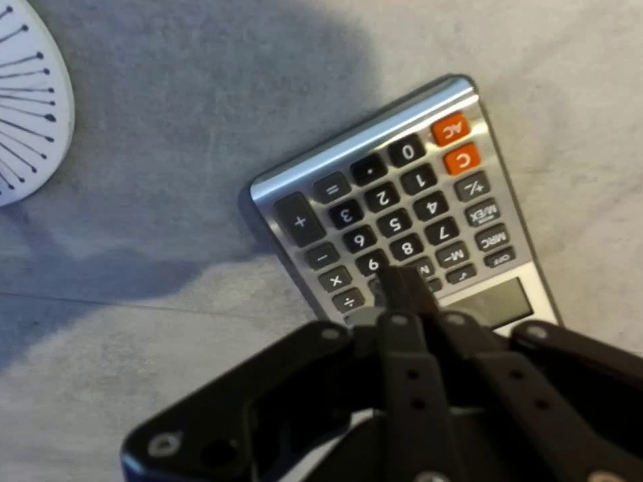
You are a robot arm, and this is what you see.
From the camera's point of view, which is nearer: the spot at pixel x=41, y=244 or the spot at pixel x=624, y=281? the spot at pixel x=41, y=244
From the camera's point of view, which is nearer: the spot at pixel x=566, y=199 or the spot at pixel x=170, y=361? the spot at pixel x=566, y=199
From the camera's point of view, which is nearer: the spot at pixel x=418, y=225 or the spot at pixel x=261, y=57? the spot at pixel x=261, y=57
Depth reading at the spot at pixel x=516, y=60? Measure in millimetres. around 197 millimetres
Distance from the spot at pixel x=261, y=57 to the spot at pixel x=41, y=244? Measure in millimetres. around 134 millimetres
